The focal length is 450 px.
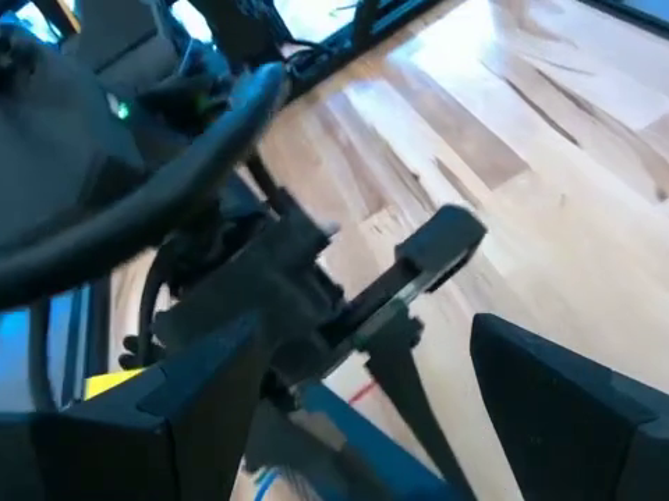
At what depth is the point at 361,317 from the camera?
0.186 metres

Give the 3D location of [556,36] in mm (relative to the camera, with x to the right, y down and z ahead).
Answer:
(261, -251, 531)

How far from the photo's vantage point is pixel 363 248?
1.597ft

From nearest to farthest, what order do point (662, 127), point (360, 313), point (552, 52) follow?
1. point (360, 313)
2. point (662, 127)
3. point (552, 52)

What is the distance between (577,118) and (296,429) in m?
0.425

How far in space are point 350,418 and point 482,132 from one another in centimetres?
40.3

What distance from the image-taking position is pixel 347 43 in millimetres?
714

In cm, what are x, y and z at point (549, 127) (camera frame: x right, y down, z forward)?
(22.0, -12.6, 46.2)

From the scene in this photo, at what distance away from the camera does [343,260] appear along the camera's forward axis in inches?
19.25

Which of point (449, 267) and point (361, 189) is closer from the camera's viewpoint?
point (449, 267)

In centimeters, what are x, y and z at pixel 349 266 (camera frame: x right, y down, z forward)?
(1.5, 1.7, 48.2)

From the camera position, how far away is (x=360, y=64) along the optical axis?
0.706 m

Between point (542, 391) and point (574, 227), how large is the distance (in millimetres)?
367

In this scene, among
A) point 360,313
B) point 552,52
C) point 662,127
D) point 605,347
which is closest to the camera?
point 360,313

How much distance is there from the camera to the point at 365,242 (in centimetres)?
48.9

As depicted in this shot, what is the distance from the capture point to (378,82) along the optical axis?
654 mm

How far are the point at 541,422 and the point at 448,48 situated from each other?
0.640 metres

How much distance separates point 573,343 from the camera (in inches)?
13.55

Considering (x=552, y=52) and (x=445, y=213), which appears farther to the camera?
(x=552, y=52)

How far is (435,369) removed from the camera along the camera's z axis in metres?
0.377

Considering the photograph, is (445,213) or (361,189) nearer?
(445,213)

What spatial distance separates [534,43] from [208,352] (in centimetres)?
59.4

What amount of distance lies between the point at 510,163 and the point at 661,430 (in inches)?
17.45
